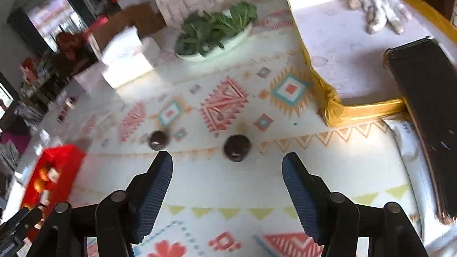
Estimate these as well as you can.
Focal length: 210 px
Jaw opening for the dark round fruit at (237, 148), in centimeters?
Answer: 2.6
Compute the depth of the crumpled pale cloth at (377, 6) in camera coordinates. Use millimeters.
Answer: 248
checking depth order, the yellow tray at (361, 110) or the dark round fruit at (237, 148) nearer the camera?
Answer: yellow tray
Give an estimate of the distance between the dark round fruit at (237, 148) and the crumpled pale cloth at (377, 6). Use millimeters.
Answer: 311
